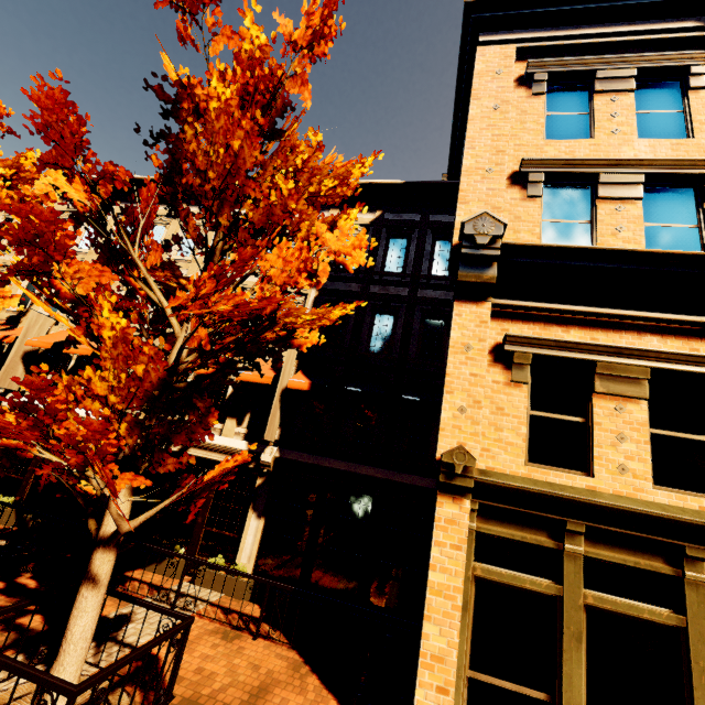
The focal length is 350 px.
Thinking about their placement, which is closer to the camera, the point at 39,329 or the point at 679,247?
the point at 679,247

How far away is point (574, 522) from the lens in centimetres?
520

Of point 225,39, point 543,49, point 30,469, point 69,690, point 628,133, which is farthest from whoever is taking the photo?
point 30,469

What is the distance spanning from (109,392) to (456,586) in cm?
551

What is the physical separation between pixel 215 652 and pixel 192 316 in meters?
6.25

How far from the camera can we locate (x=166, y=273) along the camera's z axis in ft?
23.5

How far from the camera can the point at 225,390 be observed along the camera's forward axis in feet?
38.4

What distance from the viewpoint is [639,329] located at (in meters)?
6.20

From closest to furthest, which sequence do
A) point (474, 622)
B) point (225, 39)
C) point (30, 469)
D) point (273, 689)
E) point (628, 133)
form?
point (225, 39) < point (474, 622) < point (273, 689) < point (628, 133) < point (30, 469)

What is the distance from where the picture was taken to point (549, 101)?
828cm

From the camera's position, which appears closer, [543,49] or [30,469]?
[543,49]

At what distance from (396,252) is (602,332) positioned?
7.45 meters

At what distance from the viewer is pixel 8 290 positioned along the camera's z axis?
10.1m

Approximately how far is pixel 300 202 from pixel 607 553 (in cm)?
711

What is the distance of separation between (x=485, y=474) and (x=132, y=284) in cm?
652

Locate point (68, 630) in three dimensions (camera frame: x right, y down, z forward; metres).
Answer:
(-3.59, 3.52, 4.46)

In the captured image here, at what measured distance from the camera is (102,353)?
14.6 ft

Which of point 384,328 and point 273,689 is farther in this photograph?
point 384,328

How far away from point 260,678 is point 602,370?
7.81 metres

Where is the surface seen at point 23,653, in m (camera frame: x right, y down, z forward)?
(-5.03, 4.61, 5.39)

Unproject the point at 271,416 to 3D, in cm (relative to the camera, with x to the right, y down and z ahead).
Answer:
(-230, 183, 1001)

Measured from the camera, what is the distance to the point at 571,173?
7.22m

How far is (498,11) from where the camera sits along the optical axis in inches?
344
